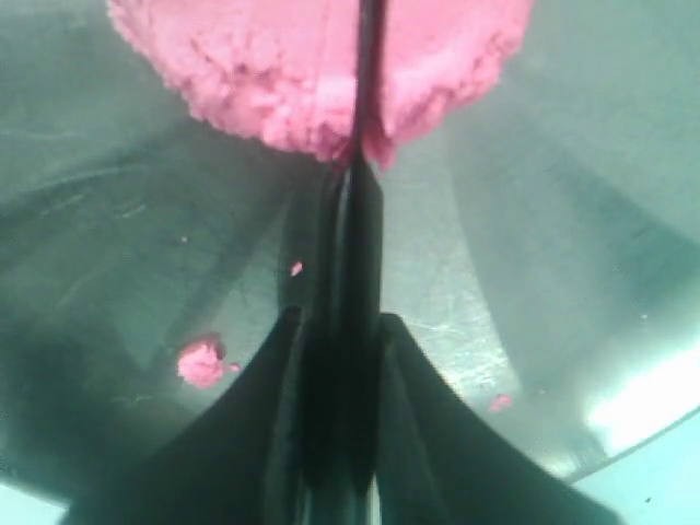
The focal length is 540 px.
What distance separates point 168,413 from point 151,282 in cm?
3.3

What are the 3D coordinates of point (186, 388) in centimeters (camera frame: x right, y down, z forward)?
(-3.7, 3.5, 12.5)

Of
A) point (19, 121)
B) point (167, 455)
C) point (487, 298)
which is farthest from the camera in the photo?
point (487, 298)

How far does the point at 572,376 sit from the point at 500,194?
0.060 m

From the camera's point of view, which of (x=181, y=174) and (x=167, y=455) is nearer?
(x=167, y=455)

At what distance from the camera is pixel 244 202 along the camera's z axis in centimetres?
11.3

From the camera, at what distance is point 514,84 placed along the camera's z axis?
0.376ft

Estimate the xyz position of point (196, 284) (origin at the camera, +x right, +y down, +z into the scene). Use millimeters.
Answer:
(-33, 10, 117)

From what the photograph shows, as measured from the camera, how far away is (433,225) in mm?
125

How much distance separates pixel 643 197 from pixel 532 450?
76 millimetres

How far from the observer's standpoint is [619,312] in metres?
0.144

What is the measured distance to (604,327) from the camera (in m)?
0.145

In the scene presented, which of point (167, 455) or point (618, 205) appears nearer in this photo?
point (167, 455)

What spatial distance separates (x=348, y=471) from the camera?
0.347ft

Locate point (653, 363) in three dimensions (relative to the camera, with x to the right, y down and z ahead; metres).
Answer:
(0.085, 0.035, 0.152)

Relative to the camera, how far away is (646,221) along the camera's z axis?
0.135 m

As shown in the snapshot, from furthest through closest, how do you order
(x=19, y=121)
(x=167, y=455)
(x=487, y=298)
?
(x=487, y=298) → (x=19, y=121) → (x=167, y=455)

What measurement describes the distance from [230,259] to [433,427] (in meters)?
0.060

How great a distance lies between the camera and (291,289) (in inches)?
4.81

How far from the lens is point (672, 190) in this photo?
0.133 metres

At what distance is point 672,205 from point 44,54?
0.464 feet

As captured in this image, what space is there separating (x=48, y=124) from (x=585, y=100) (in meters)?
0.109
